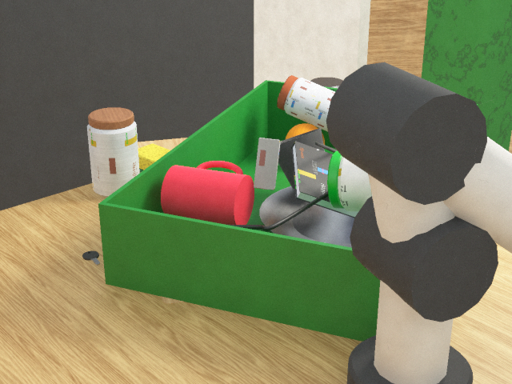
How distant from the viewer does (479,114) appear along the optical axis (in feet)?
2.22

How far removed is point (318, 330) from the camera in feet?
3.15

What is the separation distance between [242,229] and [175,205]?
0.19 meters

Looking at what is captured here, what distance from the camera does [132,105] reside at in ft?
5.65

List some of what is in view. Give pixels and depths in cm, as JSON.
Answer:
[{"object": "key", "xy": [91, 257], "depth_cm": 112.3}, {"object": "box", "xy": [266, 163], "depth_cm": 112.4}]

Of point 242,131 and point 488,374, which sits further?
point 242,131

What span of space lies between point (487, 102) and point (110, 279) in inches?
77.82

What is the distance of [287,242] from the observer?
0.93 m

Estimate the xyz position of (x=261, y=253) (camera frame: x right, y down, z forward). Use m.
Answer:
(0.006, 0.074, 0.946)

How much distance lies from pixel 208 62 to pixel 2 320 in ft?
3.22

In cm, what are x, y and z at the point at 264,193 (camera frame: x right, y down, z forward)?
(1.4, 0.2, 132.2)

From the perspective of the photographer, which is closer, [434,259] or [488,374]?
[434,259]

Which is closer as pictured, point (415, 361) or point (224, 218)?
point (415, 361)

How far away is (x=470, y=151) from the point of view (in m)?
0.69

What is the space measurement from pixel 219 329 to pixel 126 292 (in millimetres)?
153

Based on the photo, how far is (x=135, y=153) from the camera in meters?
1.30

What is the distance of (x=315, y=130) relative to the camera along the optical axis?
1.24 meters

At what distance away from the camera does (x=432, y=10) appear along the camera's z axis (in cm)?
271.2
